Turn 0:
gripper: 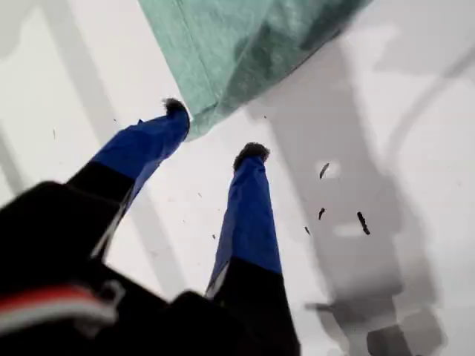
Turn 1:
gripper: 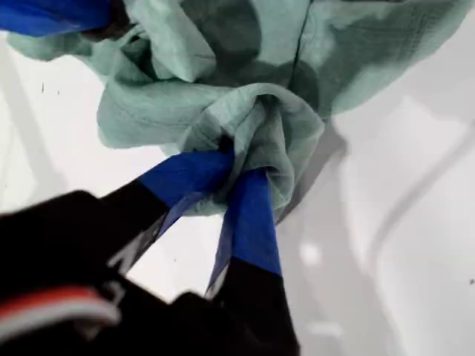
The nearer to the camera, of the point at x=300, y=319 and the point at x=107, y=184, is the point at x=300, y=319.
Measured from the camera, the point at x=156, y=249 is 311 mm away.
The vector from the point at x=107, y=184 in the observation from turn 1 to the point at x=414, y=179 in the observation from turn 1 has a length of 242 mm.
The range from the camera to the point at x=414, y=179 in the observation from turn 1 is 218 mm.
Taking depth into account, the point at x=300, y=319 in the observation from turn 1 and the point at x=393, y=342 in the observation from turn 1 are 63 mm apart.
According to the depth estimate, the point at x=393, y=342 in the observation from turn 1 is 241 mm from the camera.
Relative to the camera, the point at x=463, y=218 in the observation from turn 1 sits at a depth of 209 mm.
